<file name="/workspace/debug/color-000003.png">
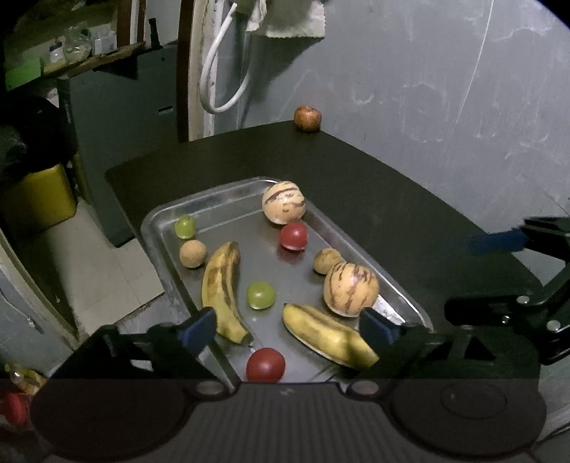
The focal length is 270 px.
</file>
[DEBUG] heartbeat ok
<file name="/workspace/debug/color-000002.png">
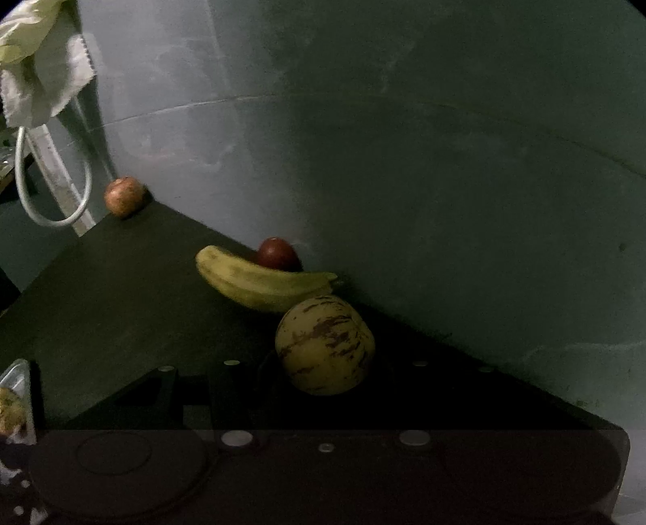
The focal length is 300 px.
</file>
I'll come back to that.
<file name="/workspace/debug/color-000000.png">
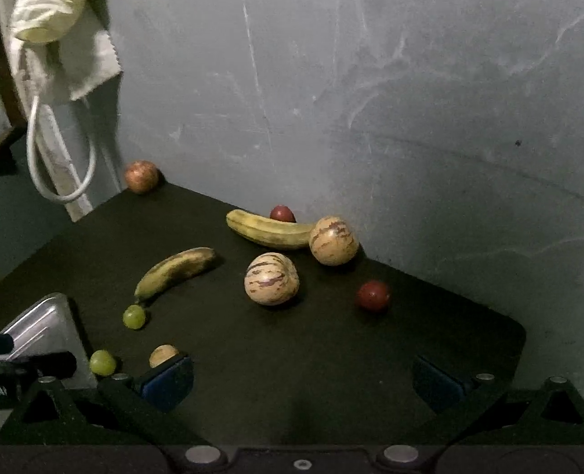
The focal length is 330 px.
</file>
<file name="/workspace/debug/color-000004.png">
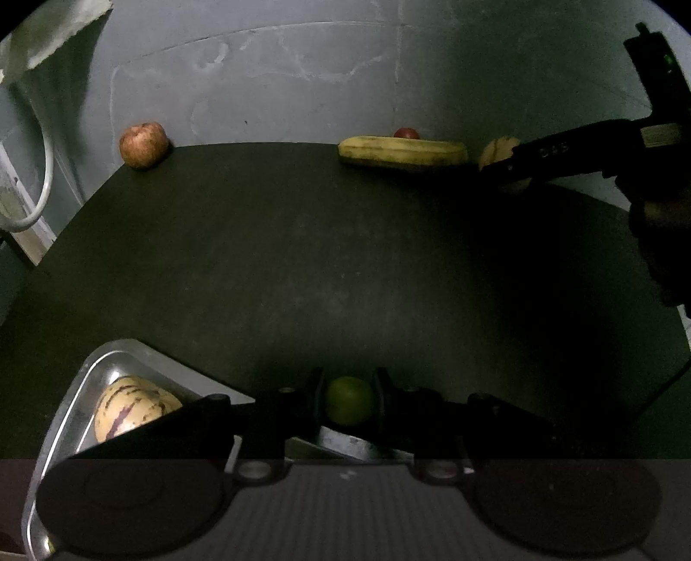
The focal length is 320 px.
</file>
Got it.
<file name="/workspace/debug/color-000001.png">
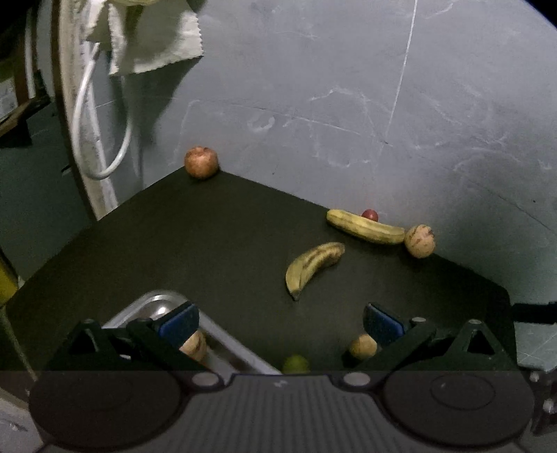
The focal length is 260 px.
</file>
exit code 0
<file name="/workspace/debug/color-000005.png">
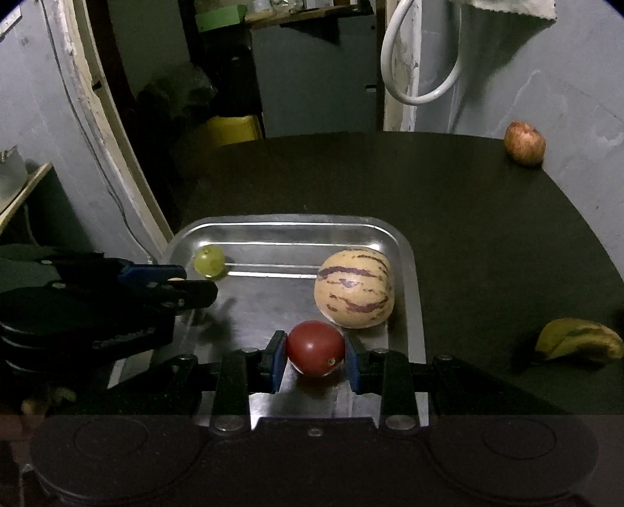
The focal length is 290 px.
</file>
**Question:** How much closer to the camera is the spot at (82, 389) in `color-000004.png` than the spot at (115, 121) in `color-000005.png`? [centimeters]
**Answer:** 40.5 centimeters

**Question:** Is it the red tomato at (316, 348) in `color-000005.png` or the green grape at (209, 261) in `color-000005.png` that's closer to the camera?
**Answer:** The red tomato

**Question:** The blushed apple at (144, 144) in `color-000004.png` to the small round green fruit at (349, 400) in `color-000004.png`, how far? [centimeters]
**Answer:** 36.8 centimeters

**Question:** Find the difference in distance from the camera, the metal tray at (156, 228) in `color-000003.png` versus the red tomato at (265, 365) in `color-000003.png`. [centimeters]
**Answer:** 10.6 centimeters

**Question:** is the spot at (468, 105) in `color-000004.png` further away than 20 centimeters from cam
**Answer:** Yes

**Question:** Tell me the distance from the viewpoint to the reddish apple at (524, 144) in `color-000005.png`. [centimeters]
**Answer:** 29.0 centimeters

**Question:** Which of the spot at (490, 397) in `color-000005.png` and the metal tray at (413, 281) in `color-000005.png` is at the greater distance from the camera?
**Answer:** The metal tray at (413, 281) in `color-000005.png`

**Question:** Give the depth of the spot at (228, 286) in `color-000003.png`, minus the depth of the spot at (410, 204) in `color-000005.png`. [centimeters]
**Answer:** -5.4 centimeters

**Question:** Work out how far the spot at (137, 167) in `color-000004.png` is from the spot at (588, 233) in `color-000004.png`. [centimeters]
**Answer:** 52.3 centimeters

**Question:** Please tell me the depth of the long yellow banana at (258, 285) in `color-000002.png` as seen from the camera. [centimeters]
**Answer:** 20.4 centimeters

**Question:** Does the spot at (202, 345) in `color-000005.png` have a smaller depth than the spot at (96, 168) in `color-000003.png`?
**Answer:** Yes

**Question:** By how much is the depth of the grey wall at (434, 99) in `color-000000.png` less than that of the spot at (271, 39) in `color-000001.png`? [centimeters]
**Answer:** 6.7 centimeters

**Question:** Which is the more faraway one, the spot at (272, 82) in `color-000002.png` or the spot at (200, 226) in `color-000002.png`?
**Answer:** The spot at (200, 226) in `color-000002.png`

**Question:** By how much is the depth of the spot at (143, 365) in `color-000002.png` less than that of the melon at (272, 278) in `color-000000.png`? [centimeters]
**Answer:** 9.8 centimeters

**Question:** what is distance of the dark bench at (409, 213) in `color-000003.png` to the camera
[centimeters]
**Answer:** 40.4 centimeters

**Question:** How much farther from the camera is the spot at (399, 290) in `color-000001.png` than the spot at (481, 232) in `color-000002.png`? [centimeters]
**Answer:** 20.2 centimeters

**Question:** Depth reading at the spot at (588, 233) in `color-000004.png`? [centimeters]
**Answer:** 26.0 centimeters

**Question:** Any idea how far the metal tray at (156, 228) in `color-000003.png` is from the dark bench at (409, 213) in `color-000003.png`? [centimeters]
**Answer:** 37.7 centimeters

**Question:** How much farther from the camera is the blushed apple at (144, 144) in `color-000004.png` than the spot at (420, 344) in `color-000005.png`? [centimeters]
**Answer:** 12.1 centimeters

